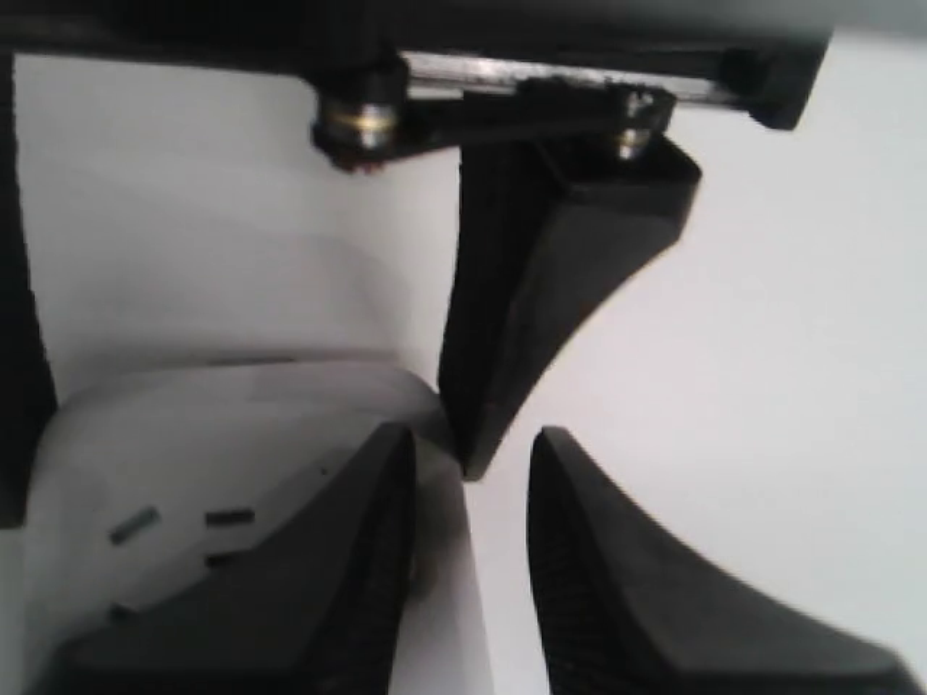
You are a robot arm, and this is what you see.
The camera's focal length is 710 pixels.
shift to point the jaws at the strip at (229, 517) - Left by 35 mm, up by 11 mm.
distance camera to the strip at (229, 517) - 103 mm.
